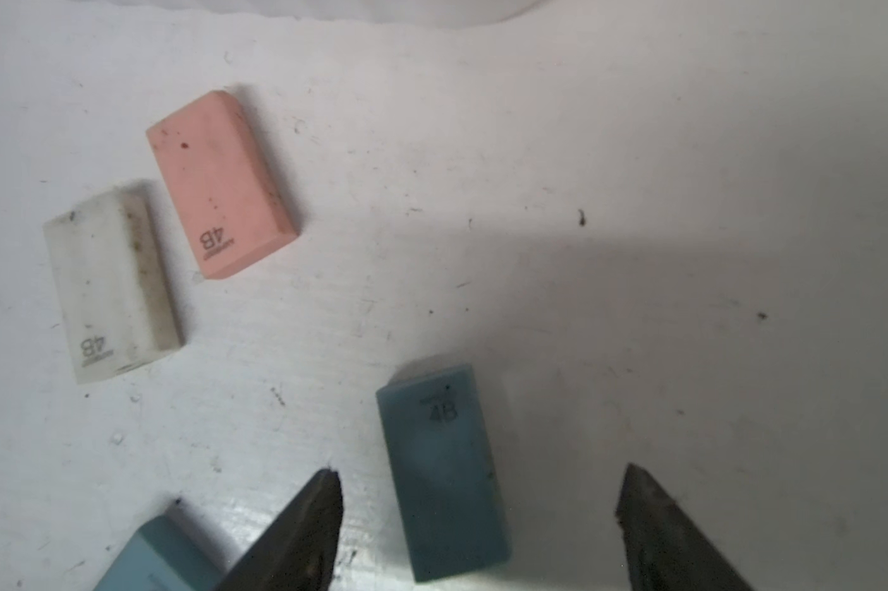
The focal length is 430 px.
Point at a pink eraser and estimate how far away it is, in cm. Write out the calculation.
Pixel: (237, 225)
Edges: (184, 107), (254, 262)
Size in the image = √((254 − 184)² + (262 − 107)²) = 170 px
True size ≈ 4.5 cm
Distance from the camera = focal length × true size ÷ size in the image = 430 × 4.5 ÷ 170 = 11.4 cm
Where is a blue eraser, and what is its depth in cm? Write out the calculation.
Pixel: (440, 453)
Edges: (394, 484), (492, 463)
Size in the image = √((492 − 394)² + (484 − 463)²) = 100 px
True size ≈ 2.5 cm
Distance from the camera = focal length × true size ÷ size in the image = 430 × 2.5 ÷ 100 = 10.8 cm
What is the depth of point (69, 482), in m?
0.12
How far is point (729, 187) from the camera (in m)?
0.12
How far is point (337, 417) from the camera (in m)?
0.12
